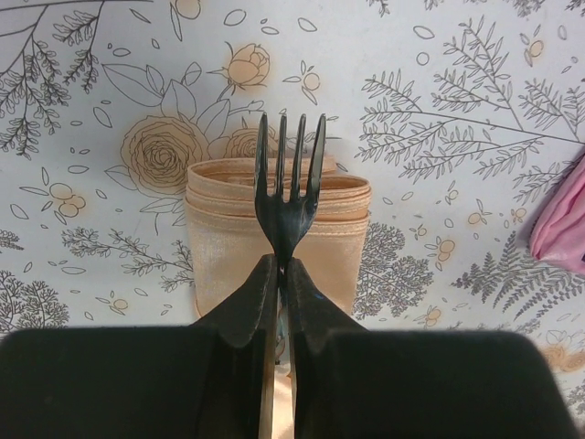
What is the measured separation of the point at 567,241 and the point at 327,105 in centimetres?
18.0

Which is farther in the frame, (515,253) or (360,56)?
(515,253)

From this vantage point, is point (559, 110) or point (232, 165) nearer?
point (232, 165)

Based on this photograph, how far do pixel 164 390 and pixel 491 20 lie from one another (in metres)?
0.21

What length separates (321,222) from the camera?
163 millimetres

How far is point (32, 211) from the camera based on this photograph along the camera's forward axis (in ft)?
0.55

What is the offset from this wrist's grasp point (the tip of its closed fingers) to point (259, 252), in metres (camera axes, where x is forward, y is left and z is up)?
(0.015, 0.011, 0.004)

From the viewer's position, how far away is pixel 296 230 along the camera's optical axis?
135mm

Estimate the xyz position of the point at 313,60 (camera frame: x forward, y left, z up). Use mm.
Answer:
(161, -13, 73)

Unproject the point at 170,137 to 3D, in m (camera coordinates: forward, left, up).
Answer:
(0.165, 0.053, 0.039)

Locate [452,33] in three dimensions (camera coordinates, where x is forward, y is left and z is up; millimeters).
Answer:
(167, -79, 89)

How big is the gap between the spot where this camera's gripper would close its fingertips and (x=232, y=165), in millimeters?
58

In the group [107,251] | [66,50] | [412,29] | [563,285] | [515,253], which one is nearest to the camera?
[66,50]

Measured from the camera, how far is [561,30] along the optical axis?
0.18 m

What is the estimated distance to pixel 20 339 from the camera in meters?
0.03

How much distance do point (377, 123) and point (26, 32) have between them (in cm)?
15.5

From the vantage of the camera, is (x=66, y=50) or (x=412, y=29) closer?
(x=66, y=50)

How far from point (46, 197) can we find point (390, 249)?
189 mm

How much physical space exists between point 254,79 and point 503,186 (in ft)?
0.53

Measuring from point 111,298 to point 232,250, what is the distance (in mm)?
86

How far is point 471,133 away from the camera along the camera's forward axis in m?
0.20

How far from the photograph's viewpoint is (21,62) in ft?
0.46

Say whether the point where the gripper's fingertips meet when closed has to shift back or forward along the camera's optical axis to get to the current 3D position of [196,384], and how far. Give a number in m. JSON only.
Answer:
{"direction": "back", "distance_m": 0.107}

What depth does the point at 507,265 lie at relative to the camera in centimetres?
25.2

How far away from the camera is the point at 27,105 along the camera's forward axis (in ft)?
0.48

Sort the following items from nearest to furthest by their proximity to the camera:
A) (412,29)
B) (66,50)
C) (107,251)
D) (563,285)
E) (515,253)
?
(66,50)
(412,29)
(107,251)
(515,253)
(563,285)

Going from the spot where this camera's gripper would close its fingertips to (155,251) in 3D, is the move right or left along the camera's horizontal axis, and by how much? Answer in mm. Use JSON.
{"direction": "left", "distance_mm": 68}
